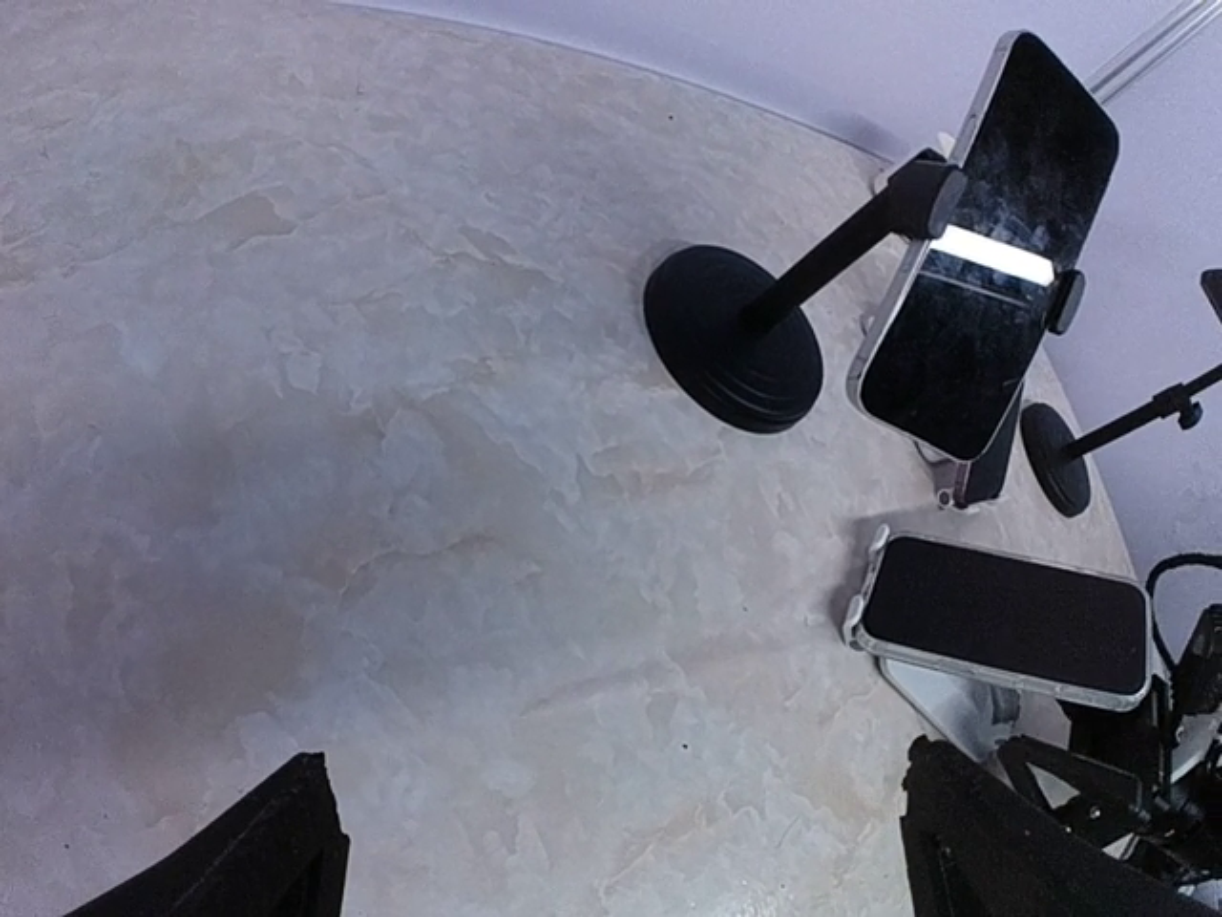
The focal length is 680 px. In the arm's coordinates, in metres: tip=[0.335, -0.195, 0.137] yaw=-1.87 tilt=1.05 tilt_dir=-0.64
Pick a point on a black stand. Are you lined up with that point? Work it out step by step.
Black stand: pixel (732, 333)
Where the gripper would land if lowered vertically: (423, 791)
Gap right in the picture ≈ 0.133 m
Gap up in the picture ≈ 0.218 m
Picture right, in the arm's axes = (cos(yaw), sin(yaw)) = (cos(-1.87), sin(-1.87)) = (-0.295, -0.956)
Picture up, in the arm's axes = (-sin(yaw), cos(yaw)) = (0.956, -0.295)
Move = gap right × picture right + gap up × picture up = 0.133 × (-0.295, -0.956) + 0.218 × (0.956, -0.295) = (0.169, -0.191) m
New position = tip + move = (0.335, -0.195) + (0.169, -0.191) = (0.504, -0.386) m
Length of the move = √(0.169² + (-0.191)²) = 0.255 m
Lined up (within 0.02 m)? 0.255 ≥ 0.02, so no
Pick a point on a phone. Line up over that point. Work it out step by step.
Phone: pixel (965, 314)
Where the gripper would land if lowered vertically: (423, 791)
Gap right in the picture ≈ 0.122 m
Gap up in the picture ≈ 0.132 m
Picture right, in the arm's axes = (cos(yaw), sin(yaw)) = (cos(-1.87), sin(-1.87)) = (-0.295, -0.956)
Picture up, in the arm's axes = (-sin(yaw), cos(yaw)) = (0.956, -0.295)
Move = gap right × picture right + gap up × picture up = 0.122 × (-0.295, -0.956) + 0.132 × (0.956, -0.295) = (0.090, -0.156) m
New position = tip + move = (0.335, -0.195) + (0.090, -0.156) = (0.425, -0.351) m
Length of the move = √(0.090² + (-0.156)²) = 0.180 m
Lined up to begin with (within 0.02 m)? 0.180 ≥ 0.02, so no
